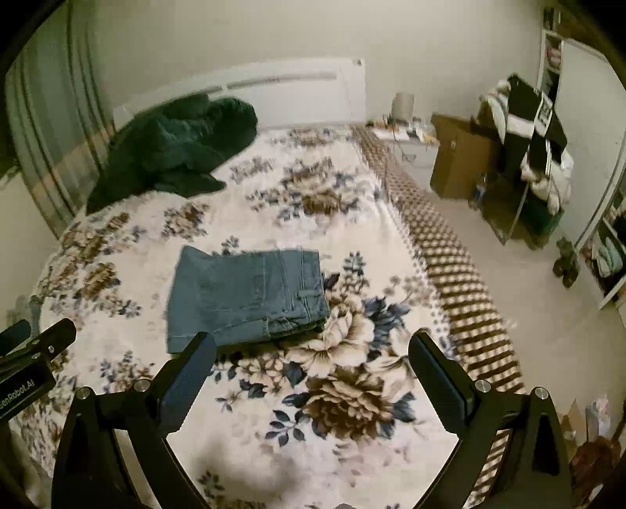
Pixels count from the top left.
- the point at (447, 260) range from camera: 49 cm
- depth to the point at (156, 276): 49 cm
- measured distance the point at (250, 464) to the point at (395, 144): 147 cm
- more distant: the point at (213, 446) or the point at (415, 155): the point at (415, 155)
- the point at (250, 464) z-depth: 25 cm
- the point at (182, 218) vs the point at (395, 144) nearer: the point at (182, 218)
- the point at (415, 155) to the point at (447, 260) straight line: 105 cm
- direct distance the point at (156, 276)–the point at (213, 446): 40 cm
